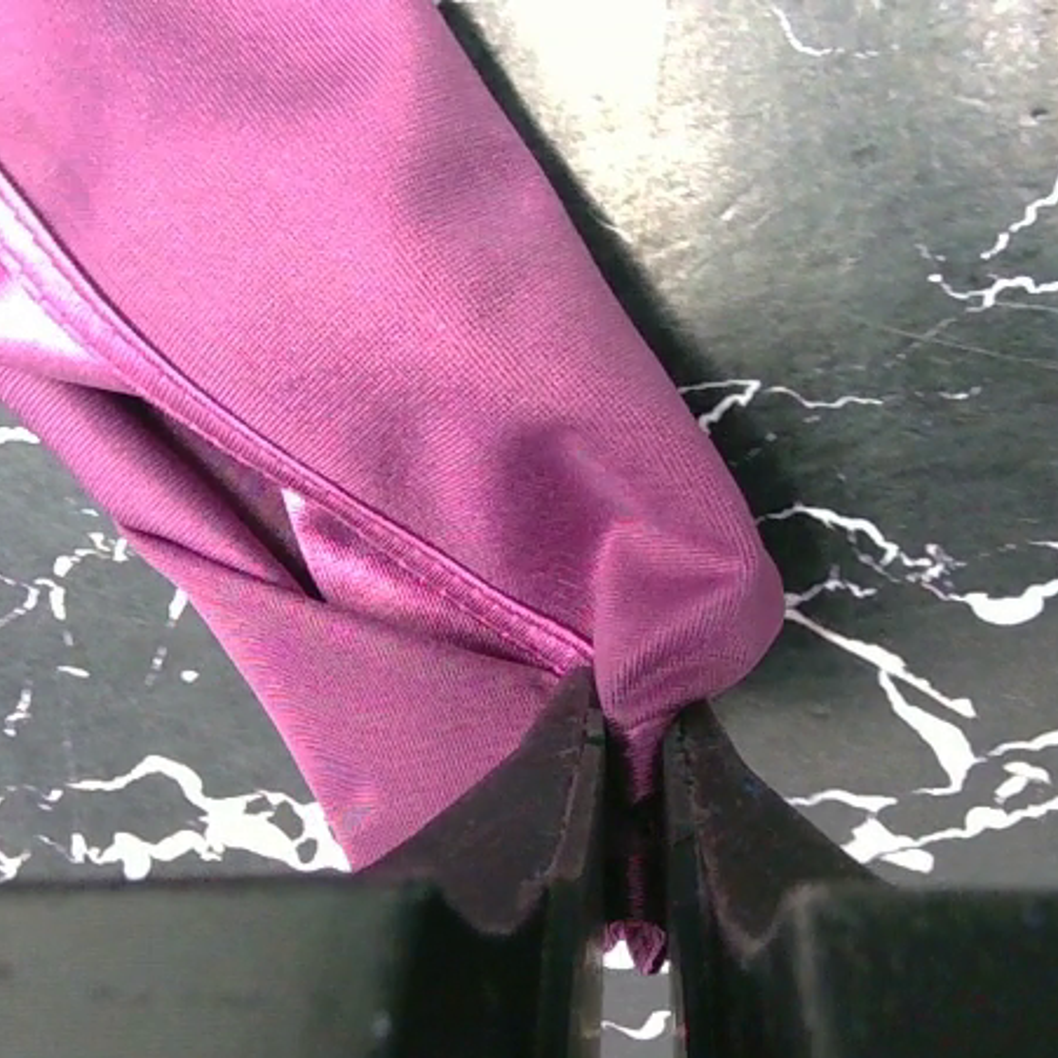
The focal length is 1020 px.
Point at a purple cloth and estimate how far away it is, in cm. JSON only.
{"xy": [198, 205], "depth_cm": 11.9}
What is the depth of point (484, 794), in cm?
9.8
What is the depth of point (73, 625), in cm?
16.9
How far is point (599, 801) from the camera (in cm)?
9.7
